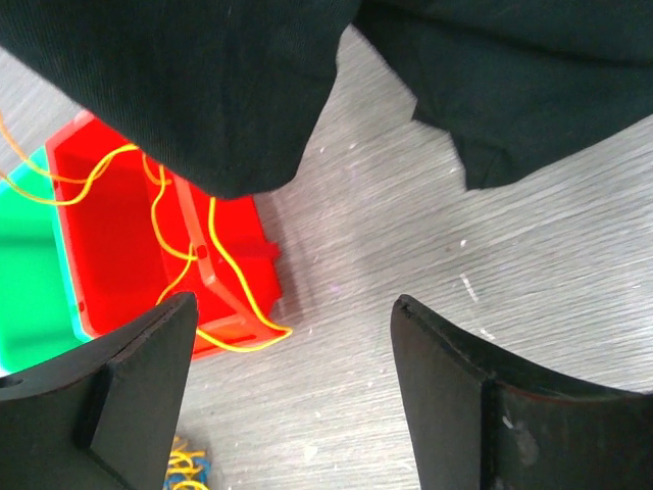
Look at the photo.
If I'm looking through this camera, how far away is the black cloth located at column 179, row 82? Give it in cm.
about 10.2 cm
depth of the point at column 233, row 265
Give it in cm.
about 25.1 cm
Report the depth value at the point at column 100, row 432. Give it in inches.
about 3.0 in
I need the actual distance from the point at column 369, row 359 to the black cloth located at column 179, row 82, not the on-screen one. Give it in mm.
about 215 mm
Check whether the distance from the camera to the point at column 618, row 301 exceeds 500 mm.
nope
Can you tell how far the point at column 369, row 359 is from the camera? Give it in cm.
about 27.6 cm
